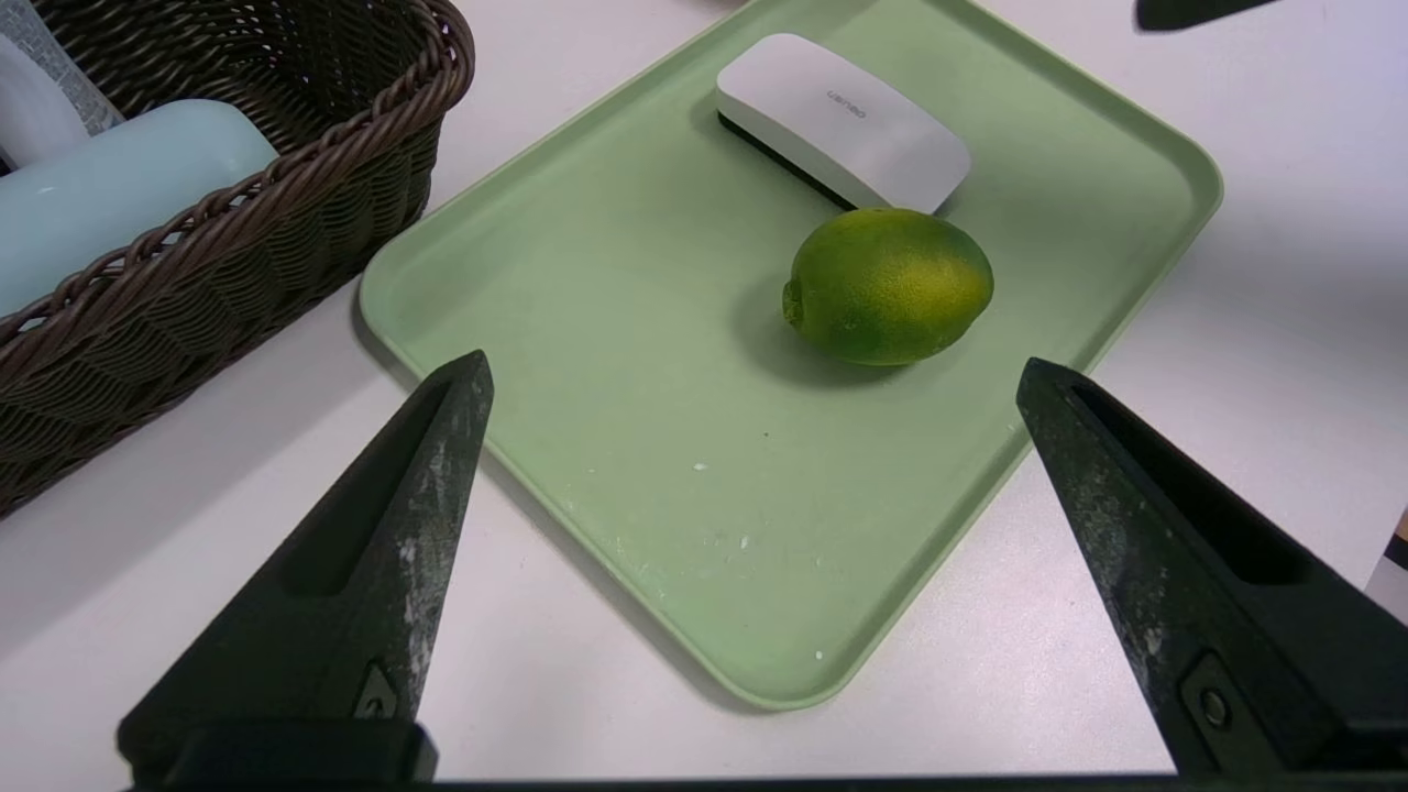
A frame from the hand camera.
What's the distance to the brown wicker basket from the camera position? About 33.2 centimeters
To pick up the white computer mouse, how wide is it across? About 6.3 centimeters
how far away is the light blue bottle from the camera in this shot About 23.7 centimeters
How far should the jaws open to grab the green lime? About 7.6 centimeters
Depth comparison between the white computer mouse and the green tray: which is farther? The white computer mouse
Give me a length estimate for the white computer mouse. About 12.9 centimeters
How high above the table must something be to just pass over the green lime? About 6.5 centimeters
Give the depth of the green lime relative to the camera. About 26.9 centimeters
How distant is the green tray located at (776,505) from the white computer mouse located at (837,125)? About 18.5 centimeters
